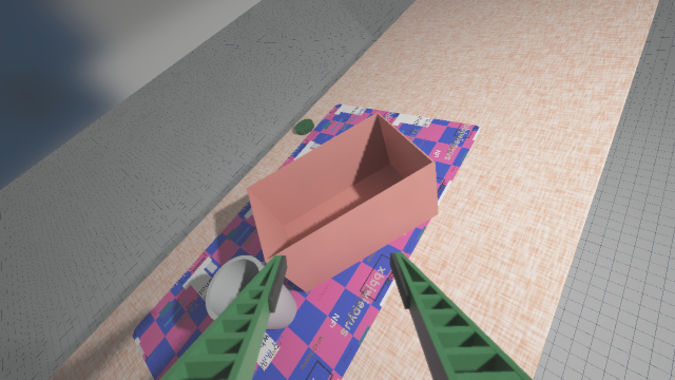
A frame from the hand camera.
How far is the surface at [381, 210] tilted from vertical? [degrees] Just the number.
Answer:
0
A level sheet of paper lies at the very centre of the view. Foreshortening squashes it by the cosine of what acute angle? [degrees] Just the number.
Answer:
42
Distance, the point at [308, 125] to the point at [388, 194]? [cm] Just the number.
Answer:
36.5
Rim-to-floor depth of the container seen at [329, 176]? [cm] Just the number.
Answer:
11.1
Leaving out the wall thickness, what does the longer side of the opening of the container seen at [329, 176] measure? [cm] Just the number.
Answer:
21.9
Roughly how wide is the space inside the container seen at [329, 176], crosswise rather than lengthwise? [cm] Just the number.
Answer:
12.8
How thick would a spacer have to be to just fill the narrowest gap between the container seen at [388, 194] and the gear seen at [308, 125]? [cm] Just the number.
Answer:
20.7
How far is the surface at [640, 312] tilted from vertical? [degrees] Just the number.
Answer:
90
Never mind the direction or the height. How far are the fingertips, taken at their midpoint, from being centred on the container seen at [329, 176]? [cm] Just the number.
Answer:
17.7
